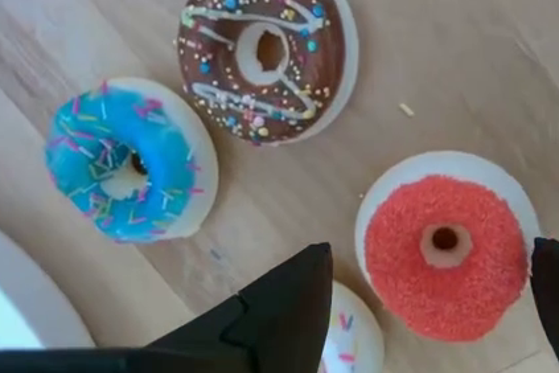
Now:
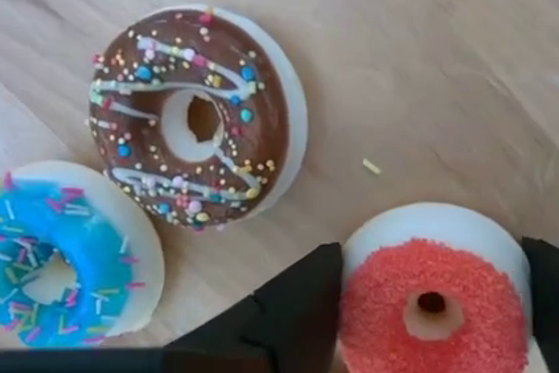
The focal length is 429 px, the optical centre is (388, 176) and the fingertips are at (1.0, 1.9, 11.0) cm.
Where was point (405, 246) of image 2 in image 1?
[422, 182]
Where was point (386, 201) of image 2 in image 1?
[416, 141]
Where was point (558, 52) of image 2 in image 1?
out of view
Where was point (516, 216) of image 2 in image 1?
[527, 163]
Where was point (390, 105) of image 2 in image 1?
[430, 56]
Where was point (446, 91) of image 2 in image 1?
[479, 49]
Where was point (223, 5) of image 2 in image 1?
out of view
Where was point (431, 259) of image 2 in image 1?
[443, 191]
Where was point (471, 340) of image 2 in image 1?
[479, 259]
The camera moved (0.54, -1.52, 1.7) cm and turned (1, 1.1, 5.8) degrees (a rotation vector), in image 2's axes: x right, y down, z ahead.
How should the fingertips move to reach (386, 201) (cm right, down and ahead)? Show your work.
Same point in image 1: (416, 141)
Lens distortion: small
With the camera's turn undone = (416, 141) rotated by (-1, -1.1, -5.8) degrees = (404, 146)
Parallax in y = 146 - 201 = -55 px
Pixels from centre = 146 - 176 = -30 px
Depth = (focal length × move down - pixels from centre × move ahead) / parallax = (429 × (-1.52) - (-30) × 1.7) / (-55) = (-652.08 - (-51)) / (-55) = -601.08 / (-55) = 10.9 cm
Right of the camera = (x - centre x) × depth / focal length = (386 - 388) × 10.9 / 429 = -0.1 cm
Down from the camera = (y - centre y) × depth / focal length = (201 - 176) × 10.9 / 429 = 0.6 cm
Offset = (right, down, depth) - fingertips = (-0.1, 0.6, 10.9) - (1.0, 1.9, 11.0) = (-1.1, -1.3, -0.1) cm
Between the fingers? maybe
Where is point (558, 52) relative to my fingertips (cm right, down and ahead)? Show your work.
Same point in image 1: out of view, so can't triangulate
Estimated depth ≈ 9.7 cm
Right of the camera = (x - centre x) × depth / focal length = (558 - 388) × 9.7 / 429 = 3.8 cm
Down from the camera = (y - centre y) × depth / focal length = (52 - 176) × 9.7 / 429 = -2.8 cm
Offset = (right, down, depth) - fingertips = (3.8, -2.8, 9.7) - (1.0, 1.9, 11.0) = (2.8, -4.7, -1.3) cm
Between the fingers? no
